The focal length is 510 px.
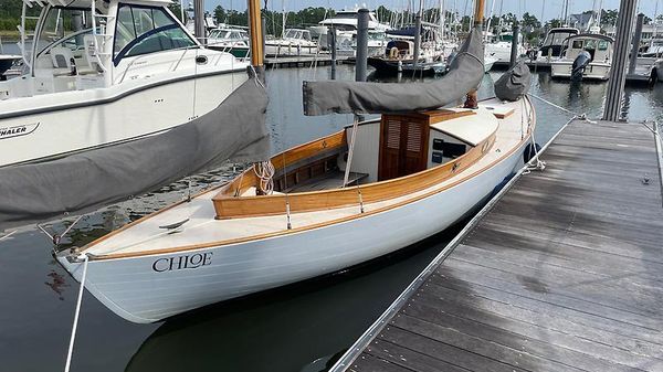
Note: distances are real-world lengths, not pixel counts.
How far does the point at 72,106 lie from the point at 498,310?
27.4ft

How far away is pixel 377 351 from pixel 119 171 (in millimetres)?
2398

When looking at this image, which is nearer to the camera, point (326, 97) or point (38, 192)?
point (38, 192)

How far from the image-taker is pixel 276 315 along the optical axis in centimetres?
596

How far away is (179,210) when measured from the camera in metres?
6.07

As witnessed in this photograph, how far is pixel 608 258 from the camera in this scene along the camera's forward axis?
214 inches

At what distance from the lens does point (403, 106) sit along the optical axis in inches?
266

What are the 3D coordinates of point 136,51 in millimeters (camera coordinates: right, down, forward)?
(-4287, -2964, 11203)

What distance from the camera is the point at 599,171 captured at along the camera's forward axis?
8719 mm

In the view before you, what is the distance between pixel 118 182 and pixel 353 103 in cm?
298

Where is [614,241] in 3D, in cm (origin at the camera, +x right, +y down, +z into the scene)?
(327, 64, 588)

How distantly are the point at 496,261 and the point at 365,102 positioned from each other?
7.71 feet

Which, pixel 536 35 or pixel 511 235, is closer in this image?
pixel 511 235

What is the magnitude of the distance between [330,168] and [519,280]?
410 centimetres

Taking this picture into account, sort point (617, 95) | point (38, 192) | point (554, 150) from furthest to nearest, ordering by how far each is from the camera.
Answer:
point (617, 95) > point (554, 150) > point (38, 192)

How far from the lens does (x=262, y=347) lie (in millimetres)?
5531

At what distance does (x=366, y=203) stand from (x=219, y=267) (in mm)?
2033

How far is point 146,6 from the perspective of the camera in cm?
1130

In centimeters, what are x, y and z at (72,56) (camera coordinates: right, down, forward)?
(-569, -284, 1120)

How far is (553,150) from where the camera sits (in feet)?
33.5

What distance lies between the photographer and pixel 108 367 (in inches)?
203

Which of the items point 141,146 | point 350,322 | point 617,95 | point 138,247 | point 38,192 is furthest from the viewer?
point 617,95
